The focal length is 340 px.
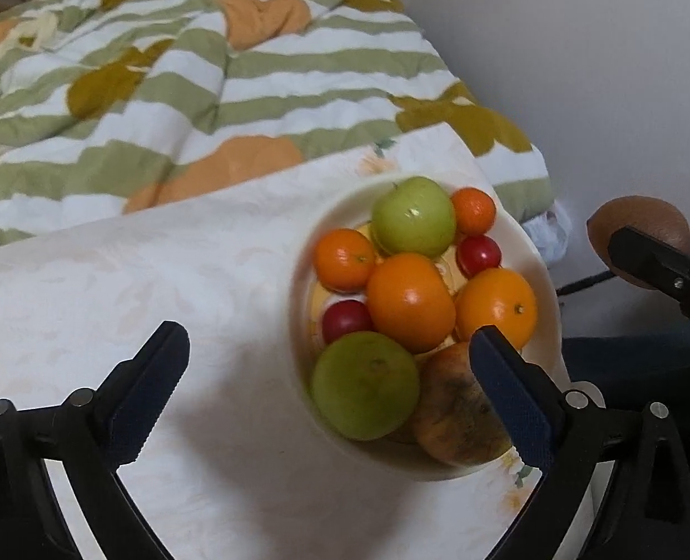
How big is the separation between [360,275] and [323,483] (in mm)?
129

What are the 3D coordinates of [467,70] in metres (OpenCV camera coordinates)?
(0.341, -0.552, 0.759)

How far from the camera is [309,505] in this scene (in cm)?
17.5

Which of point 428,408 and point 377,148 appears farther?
point 377,148

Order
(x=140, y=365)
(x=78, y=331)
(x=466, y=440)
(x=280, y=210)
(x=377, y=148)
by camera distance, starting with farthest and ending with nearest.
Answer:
(x=377, y=148) → (x=280, y=210) → (x=78, y=331) → (x=466, y=440) → (x=140, y=365)

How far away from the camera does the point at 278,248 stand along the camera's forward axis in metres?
0.223

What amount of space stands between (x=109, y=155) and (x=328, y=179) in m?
0.286

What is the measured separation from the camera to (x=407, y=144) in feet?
0.911

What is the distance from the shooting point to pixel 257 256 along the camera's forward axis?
217 mm

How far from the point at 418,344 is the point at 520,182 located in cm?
39.1

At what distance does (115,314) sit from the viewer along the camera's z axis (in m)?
0.181

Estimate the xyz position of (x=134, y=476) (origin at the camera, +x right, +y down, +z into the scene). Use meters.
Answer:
(-0.122, 0.124, 0.153)

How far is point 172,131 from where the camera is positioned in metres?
0.385

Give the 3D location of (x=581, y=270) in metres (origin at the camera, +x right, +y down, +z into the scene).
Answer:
(0.543, 0.000, 0.653)

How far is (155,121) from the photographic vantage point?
14.19 inches

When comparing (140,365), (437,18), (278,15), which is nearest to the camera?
(140,365)

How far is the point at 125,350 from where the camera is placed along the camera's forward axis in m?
0.176

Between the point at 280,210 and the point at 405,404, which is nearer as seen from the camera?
the point at 405,404

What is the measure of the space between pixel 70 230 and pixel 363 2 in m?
0.852

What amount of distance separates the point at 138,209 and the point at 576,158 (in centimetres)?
79.5

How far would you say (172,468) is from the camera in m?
0.162

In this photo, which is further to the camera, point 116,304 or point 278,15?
point 278,15

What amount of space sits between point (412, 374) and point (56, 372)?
214 mm
